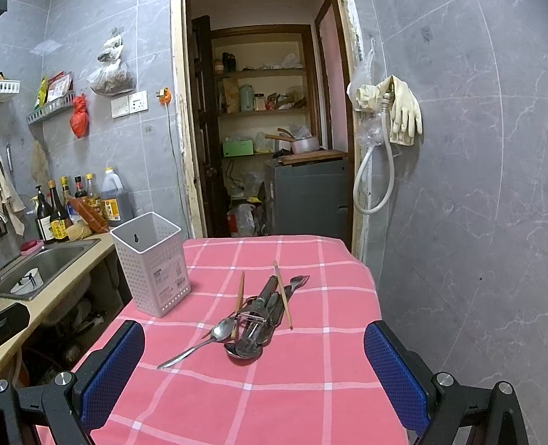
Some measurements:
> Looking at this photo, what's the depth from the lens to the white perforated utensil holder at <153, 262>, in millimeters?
400
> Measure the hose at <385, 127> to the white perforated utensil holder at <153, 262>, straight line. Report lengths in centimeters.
83.1
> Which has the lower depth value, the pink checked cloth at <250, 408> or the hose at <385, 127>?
pink checked cloth
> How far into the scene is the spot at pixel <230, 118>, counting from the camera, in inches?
84.9
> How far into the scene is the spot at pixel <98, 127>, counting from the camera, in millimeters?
888
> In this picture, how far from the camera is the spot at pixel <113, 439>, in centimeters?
16.5
